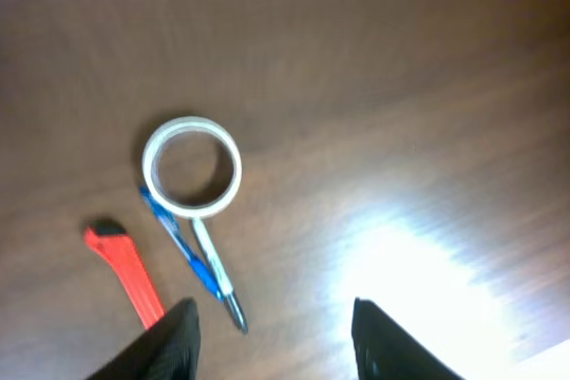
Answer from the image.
What about the red utility knife, within 50 centimeters of the jaw tips? Answer: Yes
The blue pen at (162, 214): left or right of the hand? Answer in a sentence. Answer: I'd say left.
the depth at the blue pen? Answer in a sentence. Answer: I'd say 33.3 centimeters.
